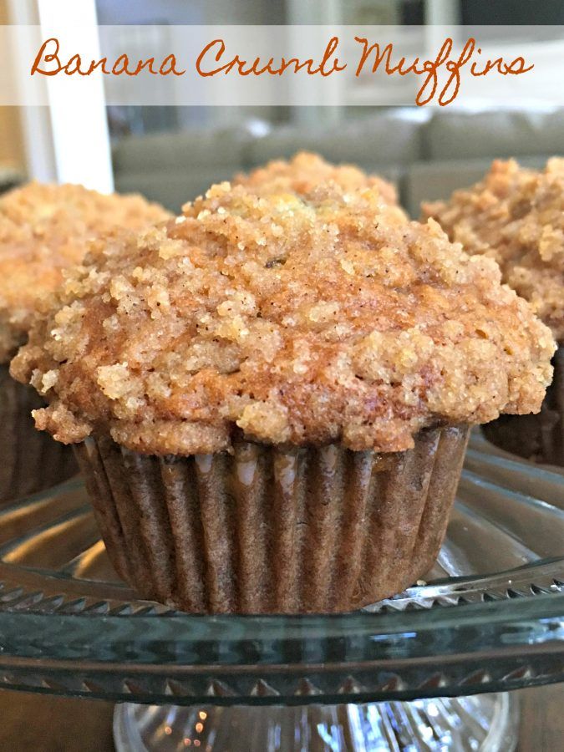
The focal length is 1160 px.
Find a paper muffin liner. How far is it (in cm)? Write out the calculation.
Pixel: (273, 523)
Edge pixels: (99, 526), (447, 516)
Size in pixels = √((447 - 99)² + (526 - 516)²) = 348 px
Actual size ≈ 6.0 cm
Depth = focal length · actual size / size in pixels = 1160 · 6.0 / 348 = 20.0 cm
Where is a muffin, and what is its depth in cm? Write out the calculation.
Pixel: (279, 395)
Edge pixels: (41, 429), (551, 337)
Size in pixels = √((551 - 41)² + (429 - 337)²) = 518 px
Actual size ≈ 8.6 cm
Depth = focal length · actual size / size in pixels = 1160 · 8.6 / 518 = 19.3 cm
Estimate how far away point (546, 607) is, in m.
0.153
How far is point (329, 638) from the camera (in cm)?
14.9
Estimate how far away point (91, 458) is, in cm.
20.2
